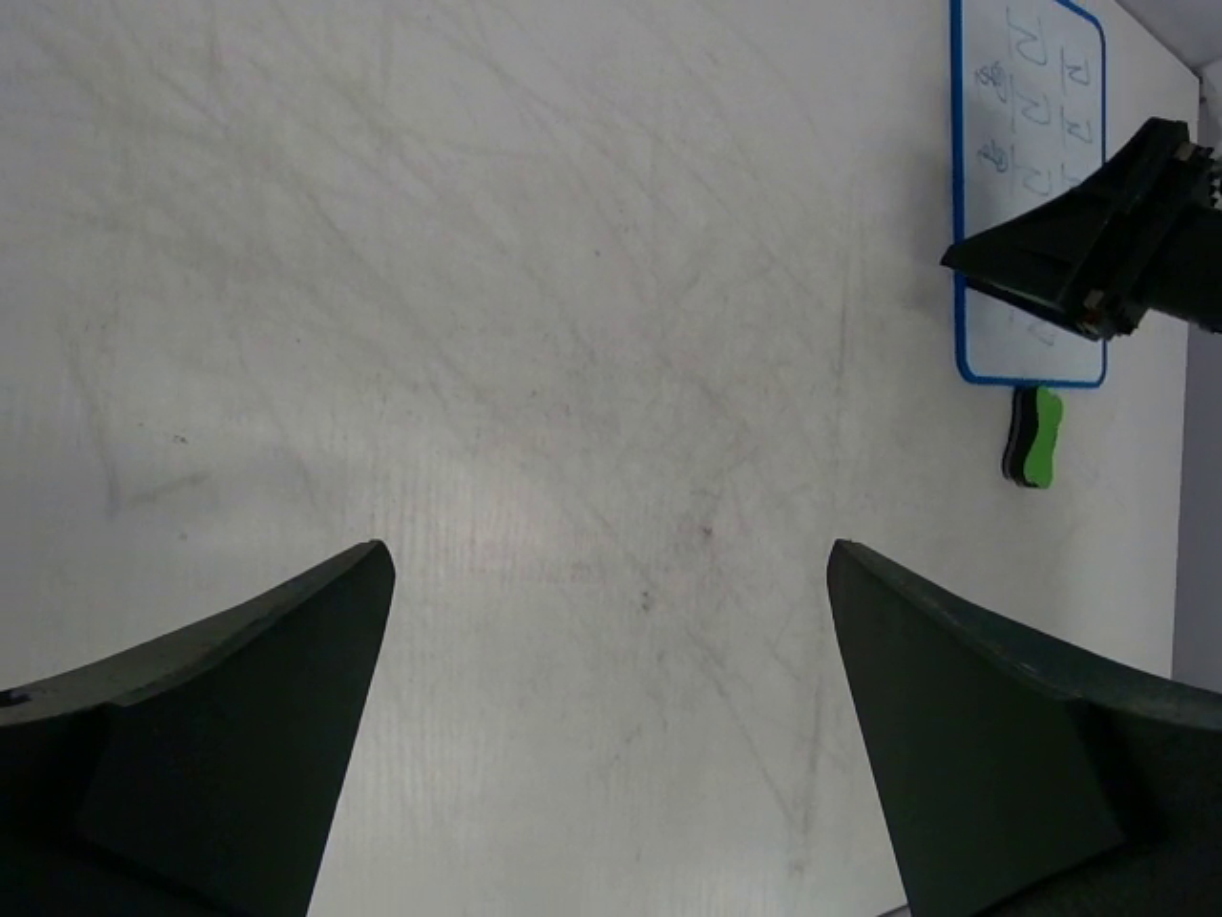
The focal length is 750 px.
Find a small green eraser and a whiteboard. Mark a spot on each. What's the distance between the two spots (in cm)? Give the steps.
Small green eraser: pixel (1028, 463), depth ≈ 52.8 cm
Whiteboard: pixel (1028, 58), depth ≈ 54.1 cm
Difference across the image ≈ 30.2 cm
Depth difference = 54.1 - 52.8 = 1.3 cm
Total distance = sqrt(difference across the image^2 + depth difference^2) = sqrt(30.2^2 + 1.3^2) = 30.2 cm
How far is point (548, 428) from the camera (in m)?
0.333
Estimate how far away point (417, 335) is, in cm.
30.2
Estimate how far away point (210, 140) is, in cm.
26.3
